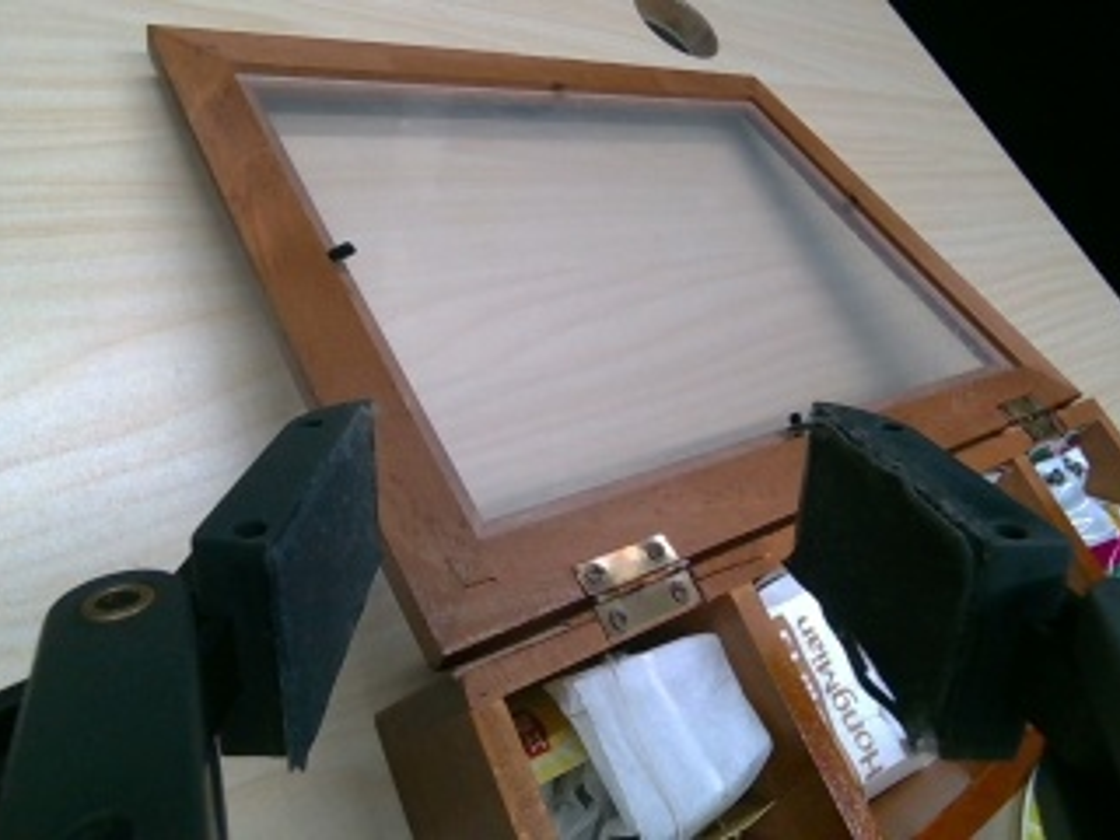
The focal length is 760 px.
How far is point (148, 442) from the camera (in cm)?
17.0
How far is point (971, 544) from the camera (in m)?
0.070
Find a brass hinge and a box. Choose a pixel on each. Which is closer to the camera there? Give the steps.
Brass hinge: pixel (638, 586), depth ≈ 14.7 cm
Box: pixel (481, 190), depth ≈ 24.7 cm
Compare the depths: 14.7 < 24.7
Closer to the camera: brass hinge
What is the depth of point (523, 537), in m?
0.146
